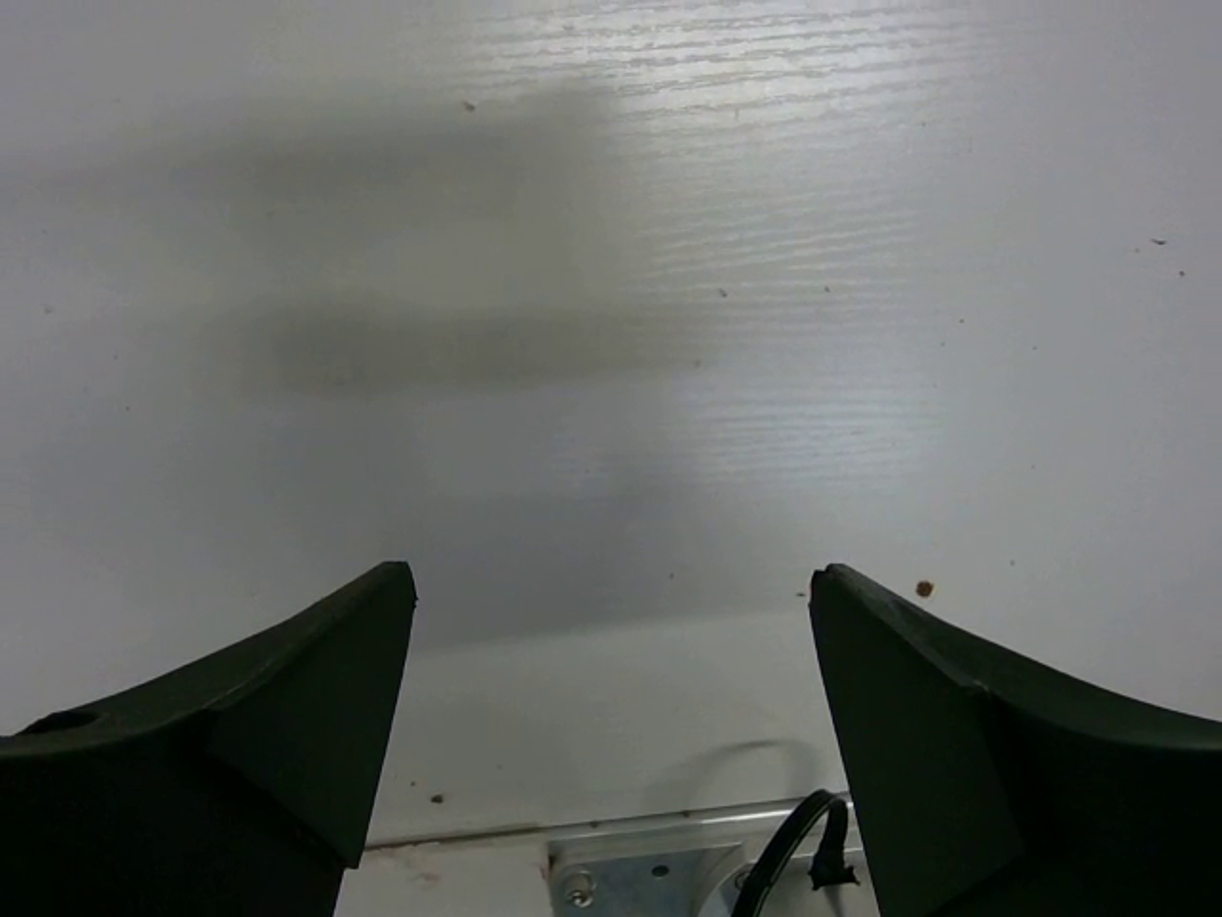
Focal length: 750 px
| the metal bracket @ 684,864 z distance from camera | 27.0 cm |
